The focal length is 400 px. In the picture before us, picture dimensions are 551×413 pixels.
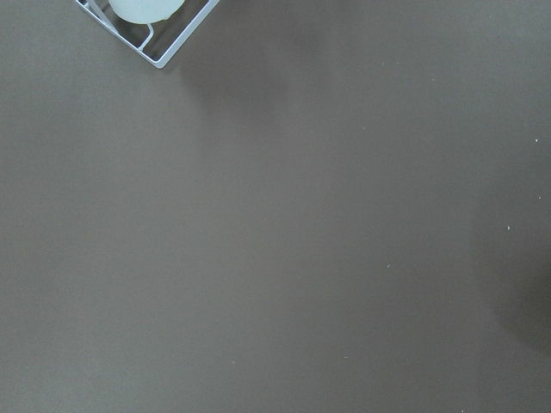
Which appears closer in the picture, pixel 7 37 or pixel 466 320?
pixel 466 320

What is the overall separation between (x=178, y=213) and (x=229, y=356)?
15.1 cm

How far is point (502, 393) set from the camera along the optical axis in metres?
0.390

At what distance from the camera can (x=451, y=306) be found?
399 millimetres

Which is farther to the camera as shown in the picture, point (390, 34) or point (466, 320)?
point (390, 34)

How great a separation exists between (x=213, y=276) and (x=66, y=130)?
21.8 centimetres

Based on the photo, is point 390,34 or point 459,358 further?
point 390,34

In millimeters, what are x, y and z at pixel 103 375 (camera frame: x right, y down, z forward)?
(-170, 165, 395)

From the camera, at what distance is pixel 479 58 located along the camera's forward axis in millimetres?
423

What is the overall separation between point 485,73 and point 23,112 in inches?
19.22

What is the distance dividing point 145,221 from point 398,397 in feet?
1.002

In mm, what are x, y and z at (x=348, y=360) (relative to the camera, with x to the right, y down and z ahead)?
(71, 150, 395)

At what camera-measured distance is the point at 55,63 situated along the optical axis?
0.425 meters

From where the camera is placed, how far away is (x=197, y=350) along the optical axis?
39.6 centimetres

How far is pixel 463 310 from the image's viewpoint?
0.398 meters

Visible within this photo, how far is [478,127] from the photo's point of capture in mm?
416

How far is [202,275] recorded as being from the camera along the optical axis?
1.322 feet

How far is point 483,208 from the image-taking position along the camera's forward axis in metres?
0.408

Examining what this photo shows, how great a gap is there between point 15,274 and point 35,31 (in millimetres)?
259

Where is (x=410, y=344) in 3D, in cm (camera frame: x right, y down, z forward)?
(13.3, 13.4, 39.6)

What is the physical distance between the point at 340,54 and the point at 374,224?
183mm
